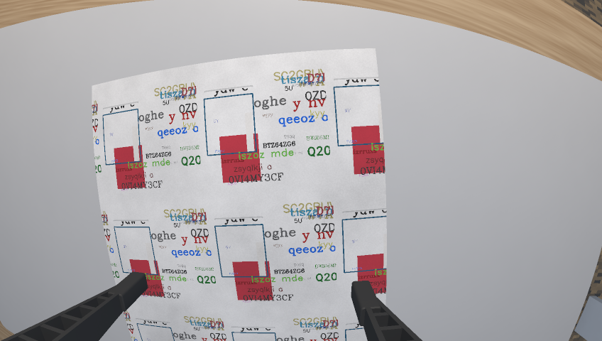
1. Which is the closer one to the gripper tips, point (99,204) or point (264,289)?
Point (264,289).
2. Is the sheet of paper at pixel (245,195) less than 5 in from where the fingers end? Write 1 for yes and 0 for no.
1
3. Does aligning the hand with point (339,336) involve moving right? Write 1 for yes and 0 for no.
1
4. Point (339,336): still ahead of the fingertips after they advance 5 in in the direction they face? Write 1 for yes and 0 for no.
0
